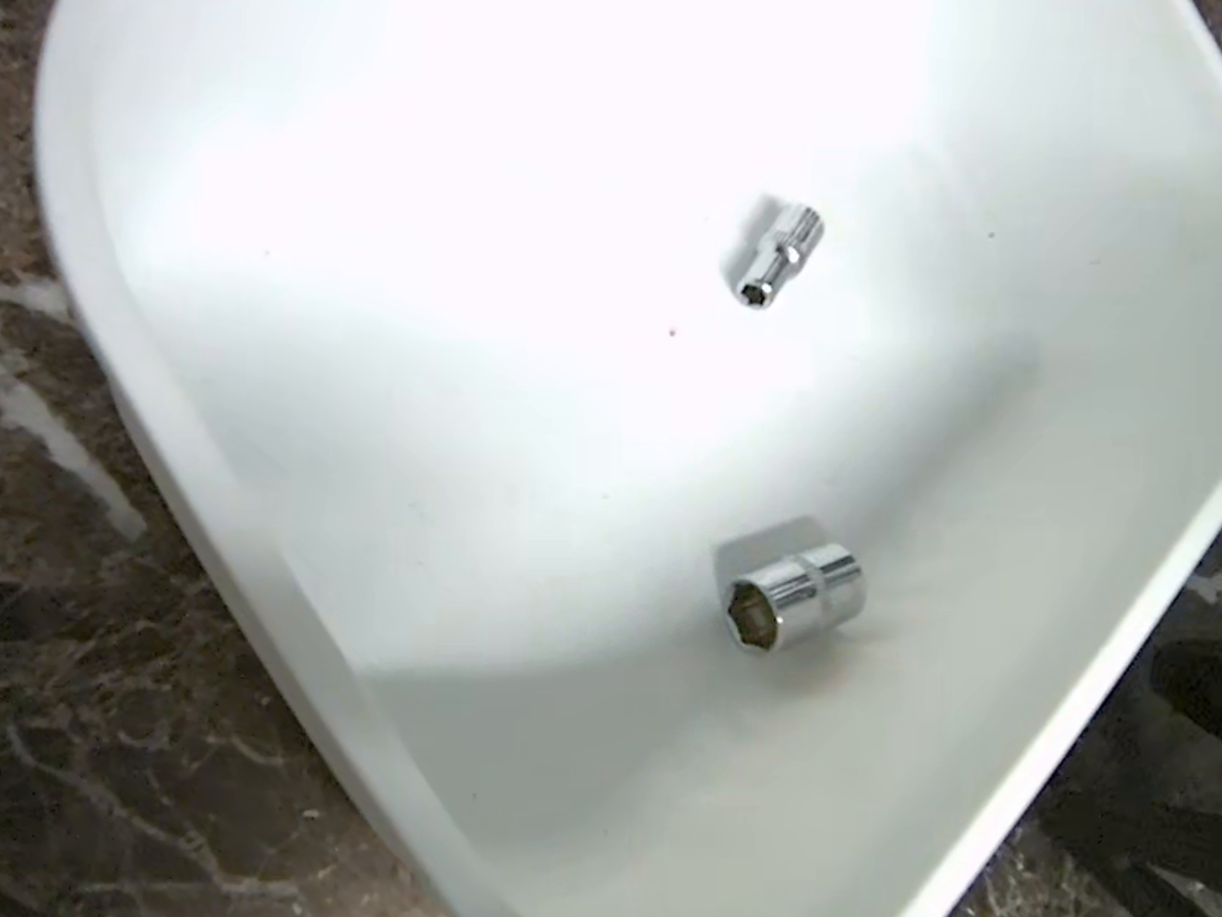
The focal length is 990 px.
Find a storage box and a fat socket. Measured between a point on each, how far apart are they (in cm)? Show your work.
Storage box: pixel (492, 16), depth ≈ 19.2 cm
Fat socket: pixel (787, 604), depth ≈ 19.5 cm
Offset in the image plane ≈ 12.2 cm
Depth offset = 19.5 − 19.2 = 0.3 cm
Distance = √(offset in the image plane² + depth offset²) = √(12.2² + 0.3²) = 12.2 cm
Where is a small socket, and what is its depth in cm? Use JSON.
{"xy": [771, 250], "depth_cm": 23.2}
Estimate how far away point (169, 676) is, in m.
0.164
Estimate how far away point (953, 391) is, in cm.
24.3
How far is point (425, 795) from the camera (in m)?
0.109
